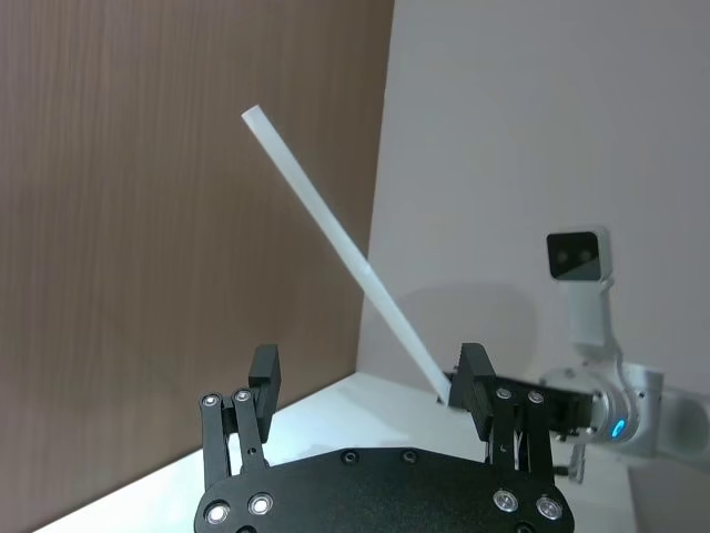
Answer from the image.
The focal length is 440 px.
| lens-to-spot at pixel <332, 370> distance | 85.2 cm |
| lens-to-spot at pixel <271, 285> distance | 65.4 cm |
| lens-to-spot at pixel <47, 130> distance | 36.3 cm |
